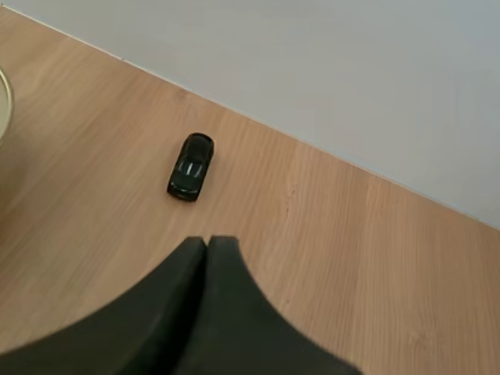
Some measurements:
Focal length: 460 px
Give the depth of the car at (194, 157) relative to the camera.
Answer: 38.6 centimeters
Jaw opening for the car at (194, 157)?
Answer: 2.5 centimeters
